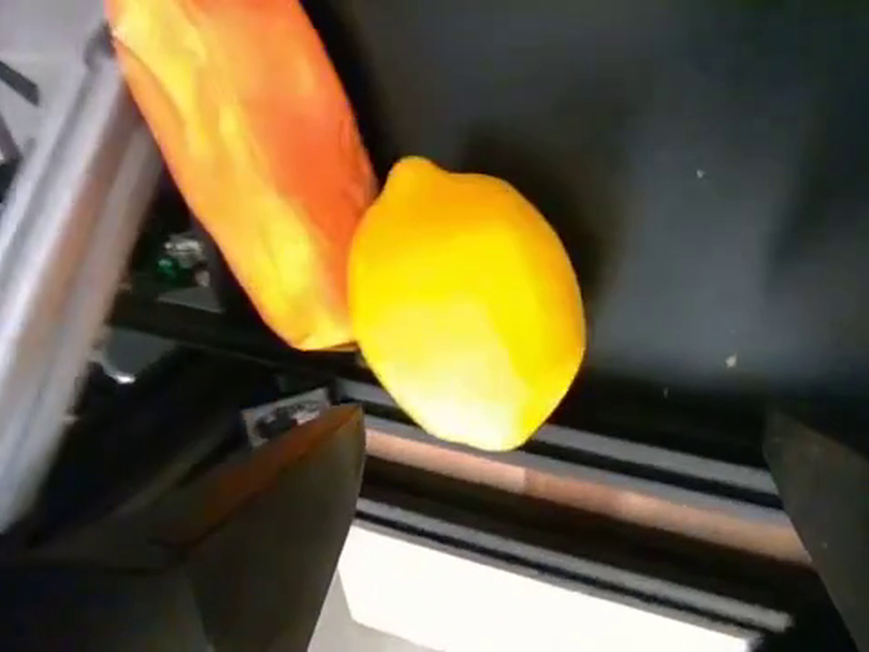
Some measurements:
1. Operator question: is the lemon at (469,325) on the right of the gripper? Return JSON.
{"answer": false}
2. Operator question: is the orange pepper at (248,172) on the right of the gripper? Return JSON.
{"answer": false}
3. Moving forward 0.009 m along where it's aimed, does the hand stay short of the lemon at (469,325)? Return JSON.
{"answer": true}
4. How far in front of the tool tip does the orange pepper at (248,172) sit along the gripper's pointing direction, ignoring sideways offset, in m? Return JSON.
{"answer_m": 0.037}
